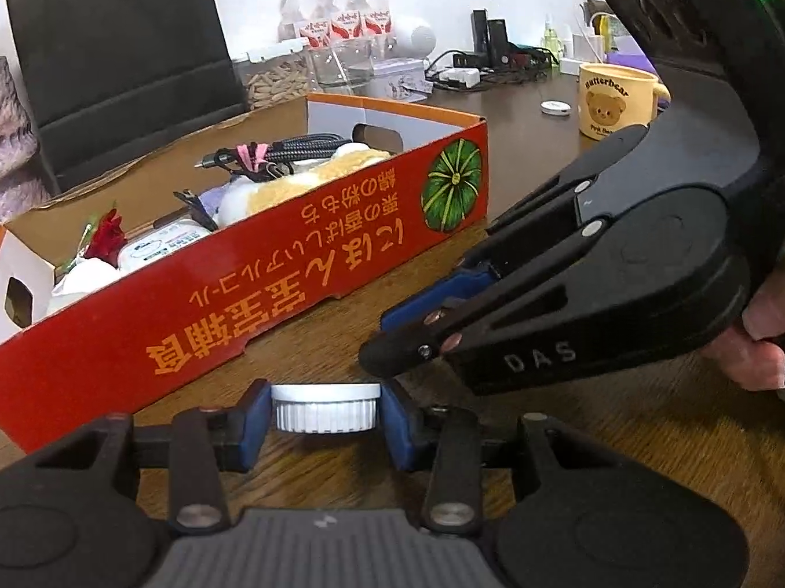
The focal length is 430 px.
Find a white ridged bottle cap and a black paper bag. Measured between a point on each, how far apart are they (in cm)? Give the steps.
White ridged bottle cap: pixel (306, 408), depth ≈ 14.0 cm
Black paper bag: pixel (116, 30), depth ≈ 40.7 cm
Difference in the image plane ≈ 42.2 cm
Depth difference = 40.7 - 14.0 = 26.7 cm
Straight-line distance = √(difference in the image plane² + depth difference²) = √(42.2² + 26.7²) = 49.9 cm
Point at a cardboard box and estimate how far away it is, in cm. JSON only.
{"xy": [149, 333], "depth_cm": 18.3}
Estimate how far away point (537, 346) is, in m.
0.10
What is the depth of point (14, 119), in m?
0.40
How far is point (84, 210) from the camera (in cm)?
34.4
